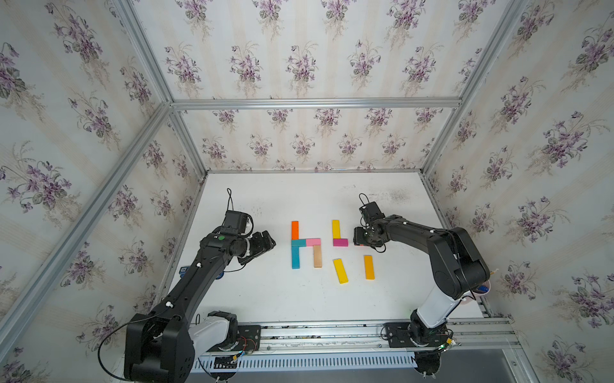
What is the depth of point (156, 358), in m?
0.404
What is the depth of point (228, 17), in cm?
75.6
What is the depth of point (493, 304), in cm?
85.7
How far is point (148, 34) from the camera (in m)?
0.781
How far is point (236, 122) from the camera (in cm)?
105.0
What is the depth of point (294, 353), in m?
0.720
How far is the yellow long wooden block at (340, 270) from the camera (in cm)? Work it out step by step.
Real span ≈ 9.6 cm
Edges: (336, 258), (344, 283)
Span in the image = √((344 - 336)² + (283 - 258)²) = 26 px
Focal length ≈ 230 px
Distance from the camera = focal length · real span / span in the image = 230 · 9.6 / 26 = 84.9 cm
